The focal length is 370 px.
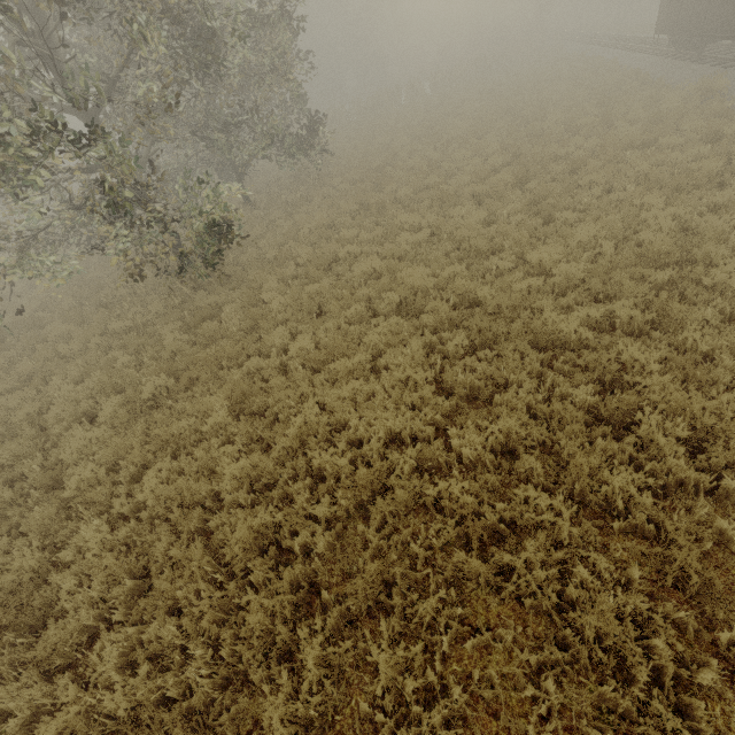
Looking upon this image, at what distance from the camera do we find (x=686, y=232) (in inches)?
304

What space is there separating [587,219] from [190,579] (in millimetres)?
11102

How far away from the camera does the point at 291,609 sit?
414 centimetres

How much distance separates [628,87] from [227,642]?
26.7 m

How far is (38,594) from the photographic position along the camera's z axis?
5102mm

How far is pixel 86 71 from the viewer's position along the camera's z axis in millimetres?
6664

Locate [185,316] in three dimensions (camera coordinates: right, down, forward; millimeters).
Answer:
(-5224, -1467, 10547)

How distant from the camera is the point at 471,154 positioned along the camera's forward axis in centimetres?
1608

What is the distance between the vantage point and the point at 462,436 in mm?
5488

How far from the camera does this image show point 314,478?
5699mm

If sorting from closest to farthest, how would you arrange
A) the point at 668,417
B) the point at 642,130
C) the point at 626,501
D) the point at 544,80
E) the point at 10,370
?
the point at 626,501 → the point at 668,417 → the point at 10,370 → the point at 642,130 → the point at 544,80

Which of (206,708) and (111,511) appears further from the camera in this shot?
(111,511)

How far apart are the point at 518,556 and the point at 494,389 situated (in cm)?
288

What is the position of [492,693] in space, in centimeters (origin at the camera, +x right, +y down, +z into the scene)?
(114, 297, 335)

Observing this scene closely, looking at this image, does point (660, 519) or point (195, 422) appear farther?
point (195, 422)

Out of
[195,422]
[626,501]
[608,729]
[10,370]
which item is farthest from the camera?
[10,370]

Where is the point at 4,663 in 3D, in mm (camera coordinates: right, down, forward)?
(-4416, 3593, 4465)

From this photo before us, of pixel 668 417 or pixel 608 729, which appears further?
pixel 668 417

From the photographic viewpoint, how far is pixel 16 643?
4.67 m

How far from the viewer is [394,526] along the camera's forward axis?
16.0 ft
